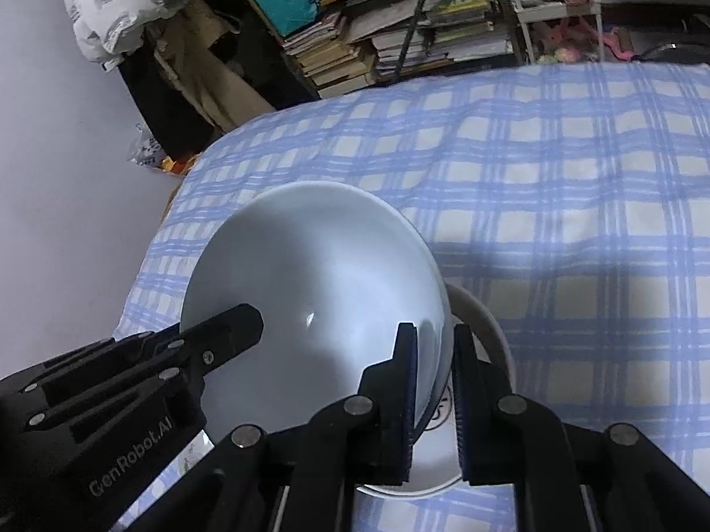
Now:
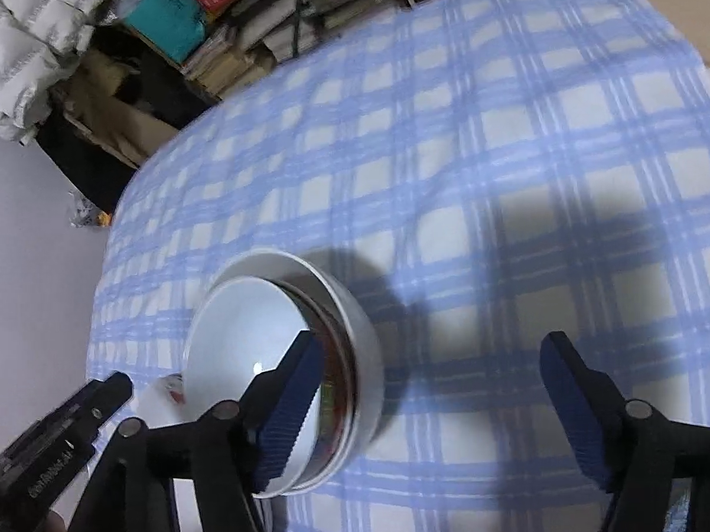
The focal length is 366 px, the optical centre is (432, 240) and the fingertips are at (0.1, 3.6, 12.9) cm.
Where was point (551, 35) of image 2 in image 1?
[685, 139]
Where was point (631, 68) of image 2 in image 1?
out of view
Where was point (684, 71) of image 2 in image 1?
out of view
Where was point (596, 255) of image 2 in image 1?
[692, 343]
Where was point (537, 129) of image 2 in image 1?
[669, 228]
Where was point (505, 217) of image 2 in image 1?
[629, 295]
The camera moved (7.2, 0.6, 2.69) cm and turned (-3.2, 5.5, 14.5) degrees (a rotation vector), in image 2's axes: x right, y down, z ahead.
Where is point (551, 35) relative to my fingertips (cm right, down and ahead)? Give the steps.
In image 1: (685, 139)
Lens distortion: too large to triangulate
Estimated depth ~ 23.1 cm
Right of the camera ~ 8.9 cm
Down from the camera ~ -15.3 cm
Offset = (right, down, depth) - fingertips = (8.9, -15.3, 23.1) - (0.1, 3.6, 12.9) = (8.8, -18.9, 10.2) cm
Between the fingers? no
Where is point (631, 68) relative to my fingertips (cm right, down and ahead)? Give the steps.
In image 1: out of view, so can't triangulate
Estimated depth ~ 18.8 cm
Right of the camera ~ 12.7 cm
Down from the camera ~ -11.0 cm
Offset = (right, down, depth) - fingertips = (12.7, -11.0, 18.8) - (0.1, 3.6, 12.9) = (12.6, -14.6, 5.9) cm
Between the fingers? no
